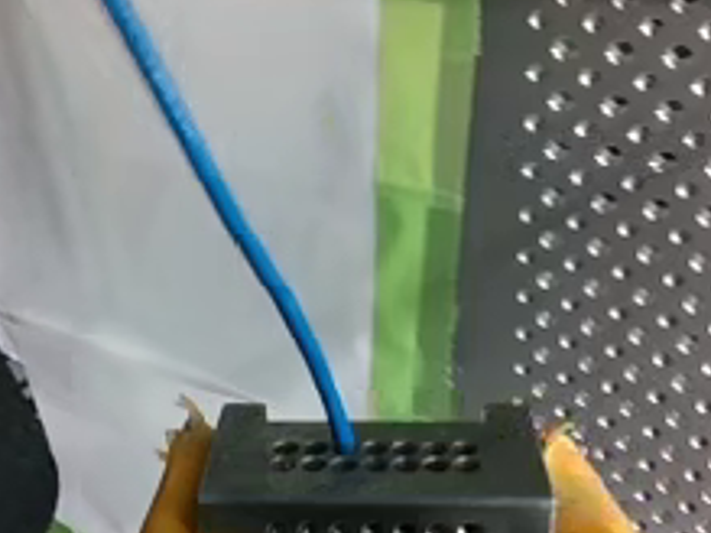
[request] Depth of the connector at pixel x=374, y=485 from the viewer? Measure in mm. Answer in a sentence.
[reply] The estimated depth of the connector at pixel x=374, y=485 from the camera is 112 millimeters.
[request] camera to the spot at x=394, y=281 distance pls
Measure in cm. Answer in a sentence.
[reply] The estimated depth of the spot at x=394, y=281 from the camera is 45.2 centimeters.
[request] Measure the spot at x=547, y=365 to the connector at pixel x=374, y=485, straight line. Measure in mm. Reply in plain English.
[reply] Straight-line distance, the spot at x=547, y=365 to the connector at pixel x=374, y=485: 338 millimeters.
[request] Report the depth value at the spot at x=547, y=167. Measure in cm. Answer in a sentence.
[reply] The distance from the camera to the spot at x=547, y=167 is 39.1 centimeters.
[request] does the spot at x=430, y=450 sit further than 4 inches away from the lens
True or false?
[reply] true
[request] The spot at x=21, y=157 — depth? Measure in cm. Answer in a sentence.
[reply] The spot at x=21, y=157 has a depth from the camera of 54.3 centimeters.
